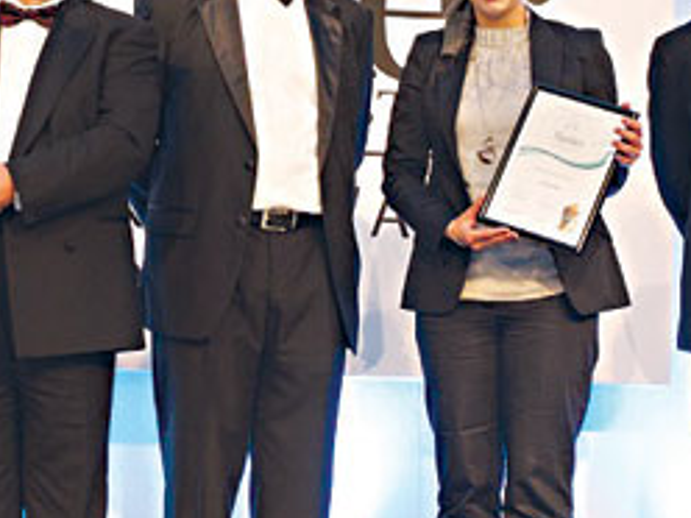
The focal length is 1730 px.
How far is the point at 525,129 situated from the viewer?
347 centimetres

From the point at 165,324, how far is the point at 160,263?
0.44 ft

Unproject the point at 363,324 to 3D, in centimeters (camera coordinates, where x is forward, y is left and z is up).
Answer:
(479, -5, -18)

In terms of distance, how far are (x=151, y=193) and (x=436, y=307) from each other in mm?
652

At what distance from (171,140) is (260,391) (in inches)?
22.1

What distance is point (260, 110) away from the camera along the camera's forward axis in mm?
3633

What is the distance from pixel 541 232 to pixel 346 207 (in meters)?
0.43

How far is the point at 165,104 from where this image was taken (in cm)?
368

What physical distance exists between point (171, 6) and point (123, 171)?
0.48 metres

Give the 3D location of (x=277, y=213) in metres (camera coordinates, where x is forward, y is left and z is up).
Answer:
(3.56, 0.14, 0.09)

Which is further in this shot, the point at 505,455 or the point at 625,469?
the point at 625,469

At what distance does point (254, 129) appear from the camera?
11.8ft

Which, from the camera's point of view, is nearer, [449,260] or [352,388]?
[449,260]

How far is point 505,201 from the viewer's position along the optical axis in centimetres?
345

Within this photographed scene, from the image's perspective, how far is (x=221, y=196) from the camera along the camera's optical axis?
3558 mm

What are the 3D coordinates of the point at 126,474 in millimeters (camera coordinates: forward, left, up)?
(4880, 621, -614)

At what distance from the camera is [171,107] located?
12.0 ft

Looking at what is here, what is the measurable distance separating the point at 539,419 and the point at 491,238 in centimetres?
38

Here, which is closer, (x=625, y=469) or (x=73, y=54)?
(x=73, y=54)

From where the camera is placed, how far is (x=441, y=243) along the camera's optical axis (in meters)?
3.54

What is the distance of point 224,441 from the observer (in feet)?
11.6
